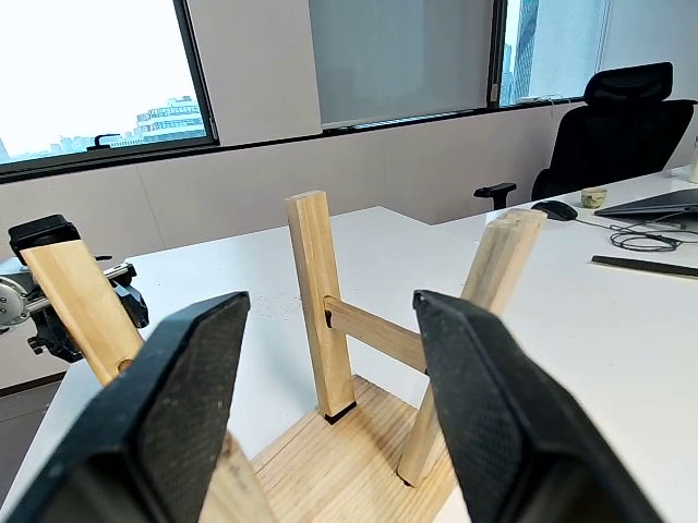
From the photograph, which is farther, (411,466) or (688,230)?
(688,230)

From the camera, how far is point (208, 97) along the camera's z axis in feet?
4.11

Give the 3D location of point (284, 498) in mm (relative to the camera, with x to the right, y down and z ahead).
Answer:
(-45, 162, 246)

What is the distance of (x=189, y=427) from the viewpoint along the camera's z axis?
0.07 meters

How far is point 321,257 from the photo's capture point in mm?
244

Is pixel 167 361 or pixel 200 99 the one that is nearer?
pixel 167 361

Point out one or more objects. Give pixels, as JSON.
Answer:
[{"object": "office chair", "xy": [622, 114]}]

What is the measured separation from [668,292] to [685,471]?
0.32m

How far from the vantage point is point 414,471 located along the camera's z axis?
240mm

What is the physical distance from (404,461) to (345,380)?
0.08 metres

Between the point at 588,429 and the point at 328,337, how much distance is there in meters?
0.22

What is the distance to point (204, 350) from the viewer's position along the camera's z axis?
2.88 inches

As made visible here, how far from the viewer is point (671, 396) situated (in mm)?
324

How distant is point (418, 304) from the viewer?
10.2 centimetres

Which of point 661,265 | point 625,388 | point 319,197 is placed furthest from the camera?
point 661,265

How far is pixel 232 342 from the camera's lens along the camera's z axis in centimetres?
9.1

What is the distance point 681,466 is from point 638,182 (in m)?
0.98

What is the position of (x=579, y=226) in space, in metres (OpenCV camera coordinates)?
(0.520, -0.119, 0.732)
